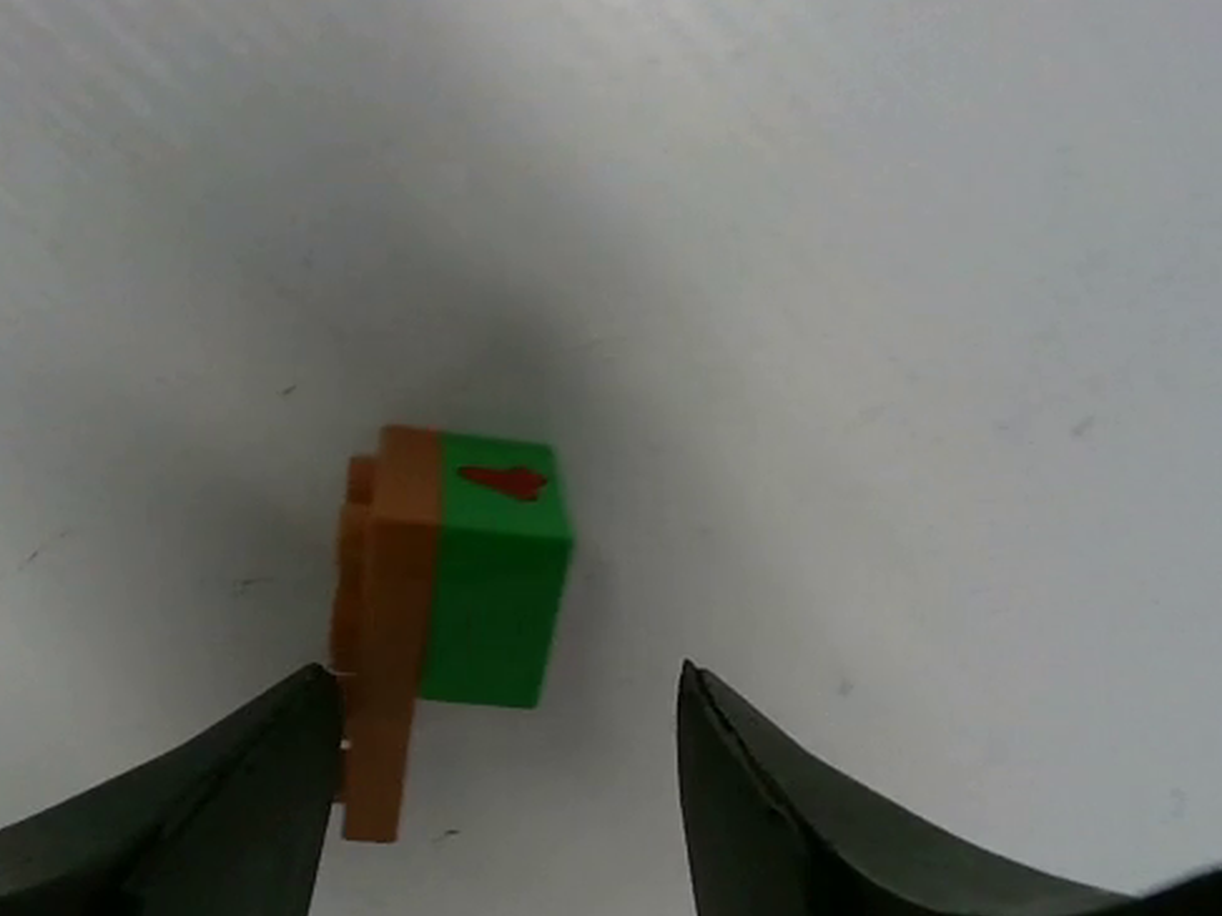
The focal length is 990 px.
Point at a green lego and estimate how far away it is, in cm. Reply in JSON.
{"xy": [505, 550], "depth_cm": 13.8}
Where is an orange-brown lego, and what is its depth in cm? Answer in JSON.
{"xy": [387, 540], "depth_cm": 13.5}
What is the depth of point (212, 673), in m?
0.183
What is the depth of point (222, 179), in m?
0.138
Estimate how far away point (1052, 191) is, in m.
0.150
